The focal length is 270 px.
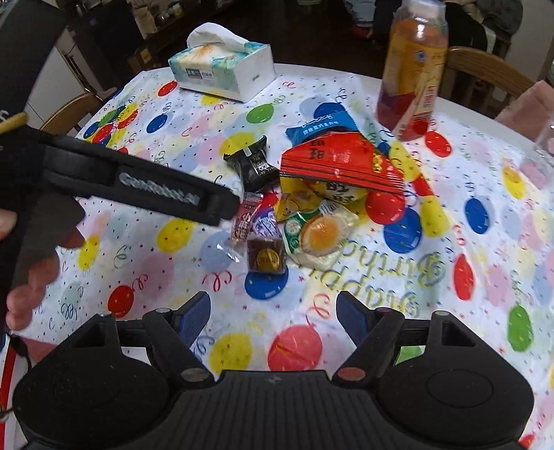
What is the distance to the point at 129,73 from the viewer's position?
1.773 metres

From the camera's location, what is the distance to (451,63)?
0.440 meters

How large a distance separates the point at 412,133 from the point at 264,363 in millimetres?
307

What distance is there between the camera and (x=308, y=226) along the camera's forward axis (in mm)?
228

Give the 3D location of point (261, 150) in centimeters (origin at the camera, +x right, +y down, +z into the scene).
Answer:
(-1.7, -8.4, 29.1)

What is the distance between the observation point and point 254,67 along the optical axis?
34.1cm

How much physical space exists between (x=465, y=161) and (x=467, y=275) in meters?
0.155

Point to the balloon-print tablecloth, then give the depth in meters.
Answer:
(141, 266), 0.266 meters

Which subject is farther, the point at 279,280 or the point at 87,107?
the point at 87,107

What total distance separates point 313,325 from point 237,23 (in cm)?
309.6

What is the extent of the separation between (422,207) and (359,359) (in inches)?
8.94

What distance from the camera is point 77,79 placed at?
136.1 cm

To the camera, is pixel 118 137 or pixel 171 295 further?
pixel 118 137

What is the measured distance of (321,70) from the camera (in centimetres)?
39.2

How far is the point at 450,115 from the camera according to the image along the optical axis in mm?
314

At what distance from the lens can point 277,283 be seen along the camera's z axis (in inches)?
9.44

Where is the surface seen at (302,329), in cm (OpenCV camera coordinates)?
(2.2, 9.0, 21.7)

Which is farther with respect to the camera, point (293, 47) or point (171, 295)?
point (293, 47)
